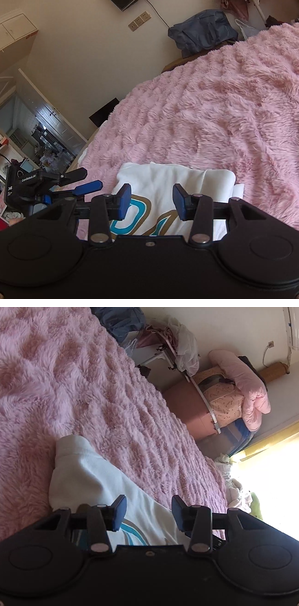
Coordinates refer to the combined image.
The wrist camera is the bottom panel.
I need to know: is the spot at pixel (178, 483) nearer the camera than the spot at pixel (95, 409) is? True or false? false
Which lies at a shorter distance from the camera: the spot at pixel (134, 580) or the yellow curtain at (284, 431)? the spot at pixel (134, 580)
Distance from camera to the spot at pixel (237, 407): does it exceed 2.1m? True or false? false
What depth would a depth sensor at the camera report for the pink quilt at (247, 385)? approximately 1.160m
What's farther from the viewpoint: the spot at pixel (203, 488) or the spot at pixel (203, 387)? the spot at pixel (203, 387)
Give me the range from the camera to the spot at pixel (201, 334). approximately 1.276m
